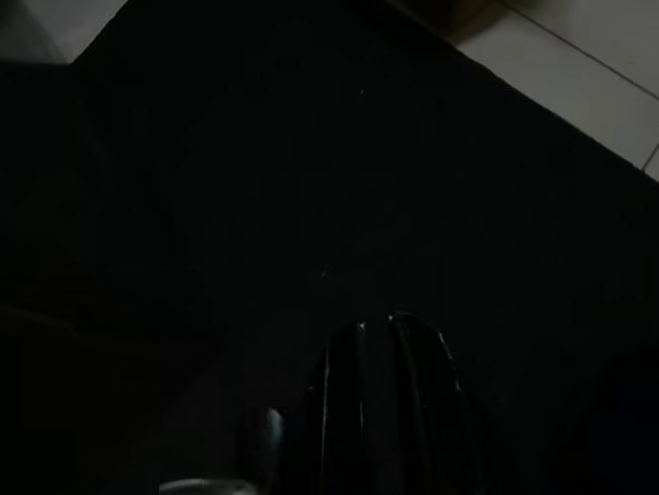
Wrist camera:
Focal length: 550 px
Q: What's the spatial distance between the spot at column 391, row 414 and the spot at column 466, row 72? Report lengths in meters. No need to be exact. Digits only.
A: 0.62
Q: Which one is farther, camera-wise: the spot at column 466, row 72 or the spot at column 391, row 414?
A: spot at column 466, row 72
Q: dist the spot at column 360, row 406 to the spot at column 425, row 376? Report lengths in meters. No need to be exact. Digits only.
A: 0.01
